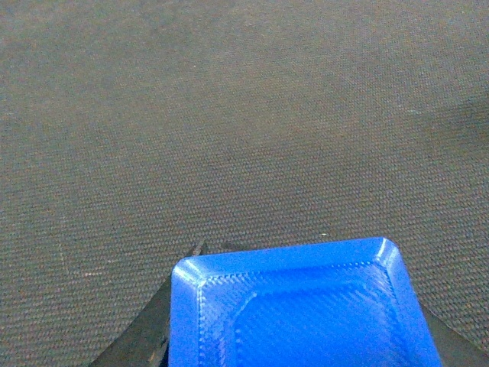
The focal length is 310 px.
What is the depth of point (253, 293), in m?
0.063
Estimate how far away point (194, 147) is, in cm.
17.9
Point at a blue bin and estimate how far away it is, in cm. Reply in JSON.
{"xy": [330, 305], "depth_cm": 6.2}
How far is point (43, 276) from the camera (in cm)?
14.2
